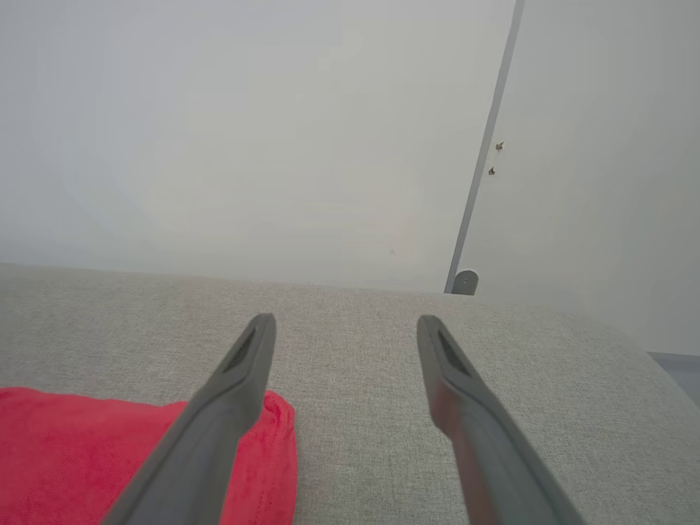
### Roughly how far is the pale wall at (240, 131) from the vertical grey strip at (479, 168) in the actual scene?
346 mm

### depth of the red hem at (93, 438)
209 mm

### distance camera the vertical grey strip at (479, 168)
527 mm

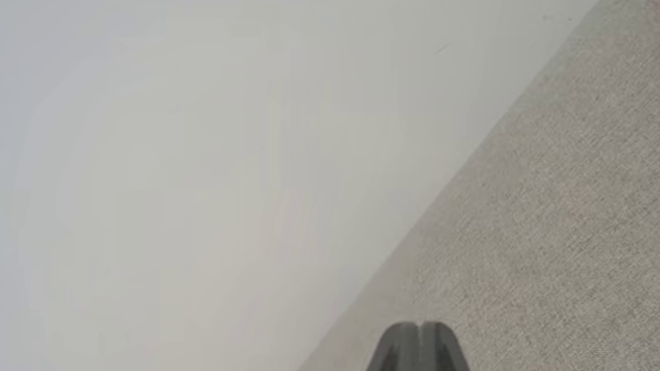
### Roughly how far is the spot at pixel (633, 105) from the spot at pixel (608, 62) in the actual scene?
51 mm

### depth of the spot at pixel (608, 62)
299 mm

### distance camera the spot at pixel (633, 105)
257 mm

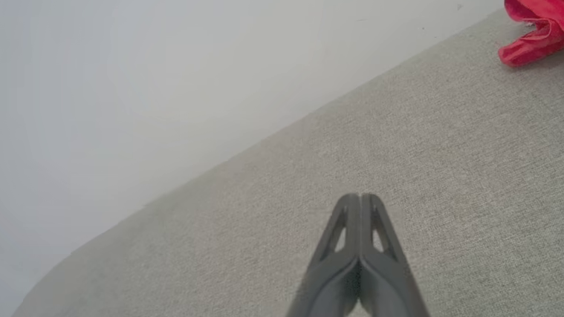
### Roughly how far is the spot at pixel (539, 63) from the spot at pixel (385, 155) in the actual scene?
136 mm

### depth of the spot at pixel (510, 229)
175 mm

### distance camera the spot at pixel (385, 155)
279 mm

